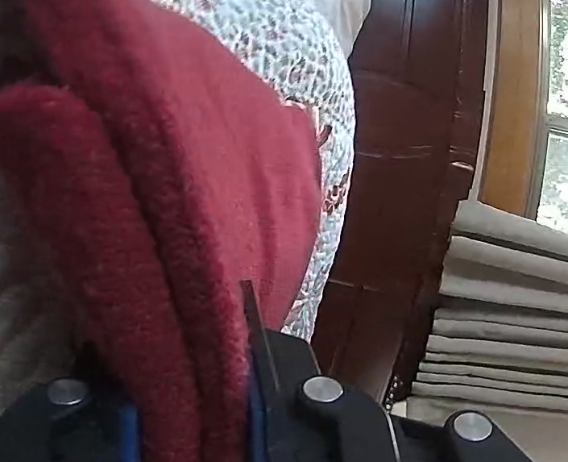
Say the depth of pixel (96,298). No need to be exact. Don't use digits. four inches
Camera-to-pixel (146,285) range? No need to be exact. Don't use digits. four inches
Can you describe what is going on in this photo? A dark gripper is holding a folded piece of soft red fabric over what looks like a bed with a floral-patterned quilt. Behind it is a piece of dark, reddish-brown wooden furniture. On the right there is a window with a wooden frame and a pale, folded fabric shade, and the whole view appears turned on its side.
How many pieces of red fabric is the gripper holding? The gripper appears to be holding one piece of red fabric, which is folded.
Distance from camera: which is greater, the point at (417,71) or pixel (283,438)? the point at (417,71)
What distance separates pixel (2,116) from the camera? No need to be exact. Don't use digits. three inches
